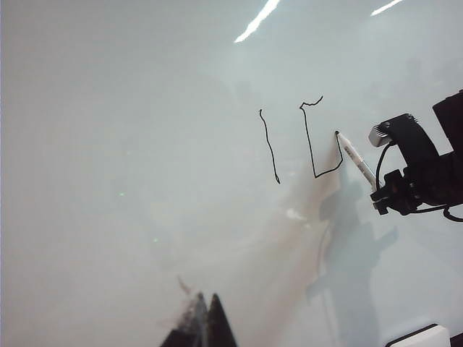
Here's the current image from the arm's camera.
[INFO] distance, fingertips to the whiteboard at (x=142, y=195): 43.5 cm
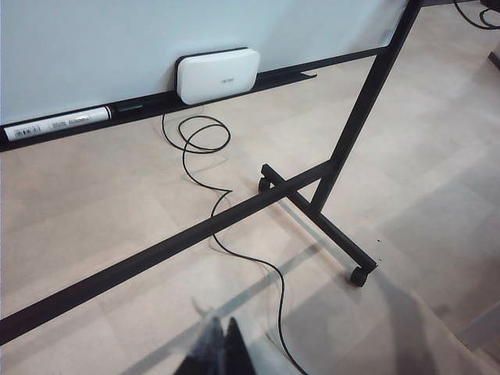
[INFO] distance, fingertips to the whiteboard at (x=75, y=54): 37.3 cm
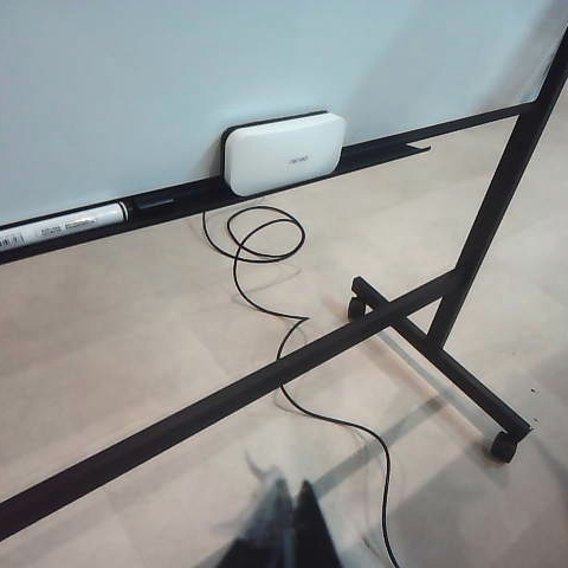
[INFO] distance, fingertips to the whiteboard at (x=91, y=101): 37.1 cm
